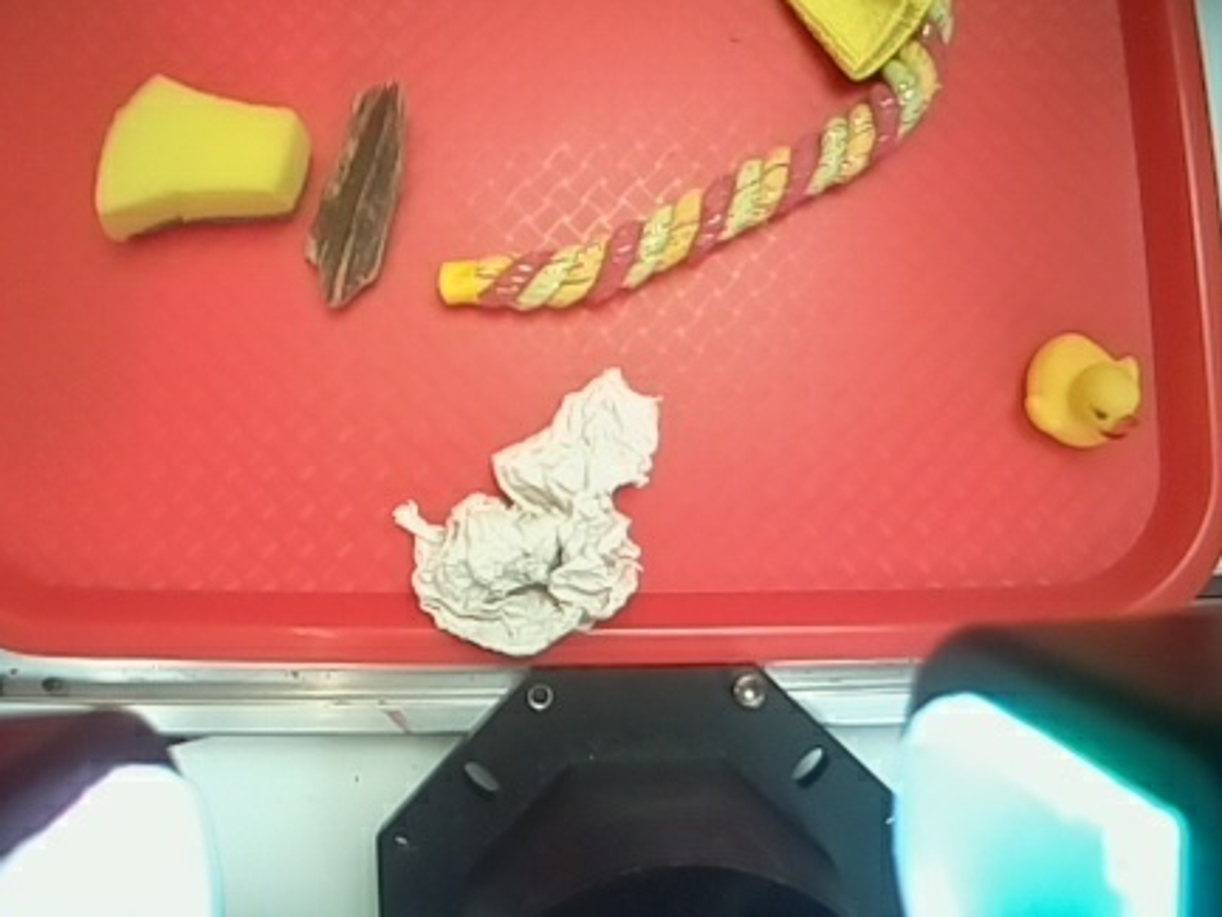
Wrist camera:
Estimate the camera's range to the red tray.
a. 288mm b. 205mm c. 145mm

a. 288mm

Please work out how wide the yellow sponge wedge is.
a. 39mm b. 21mm

a. 39mm

How far from the camera would you say the small yellow duck is?
a. 169mm b. 276mm c. 450mm d. 104mm

b. 276mm

What's the camera depth reading for the yellow sponge wedge?
a. 275mm b. 468mm c. 162mm

a. 275mm

How much does the yellow sponge wedge measure along its longest side?
a. 61mm b. 24mm c. 98mm d. 38mm

a. 61mm

